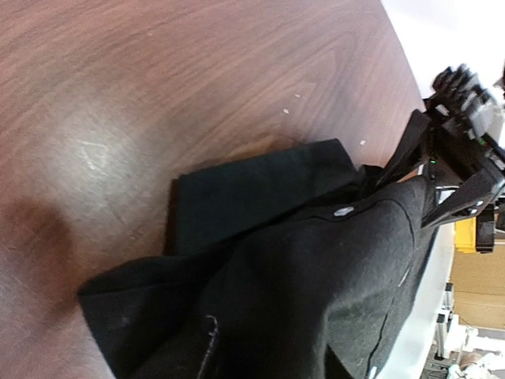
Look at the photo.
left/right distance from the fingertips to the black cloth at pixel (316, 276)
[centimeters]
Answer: Right by 2 centimetres
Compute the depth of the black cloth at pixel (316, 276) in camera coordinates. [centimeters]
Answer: 9 centimetres
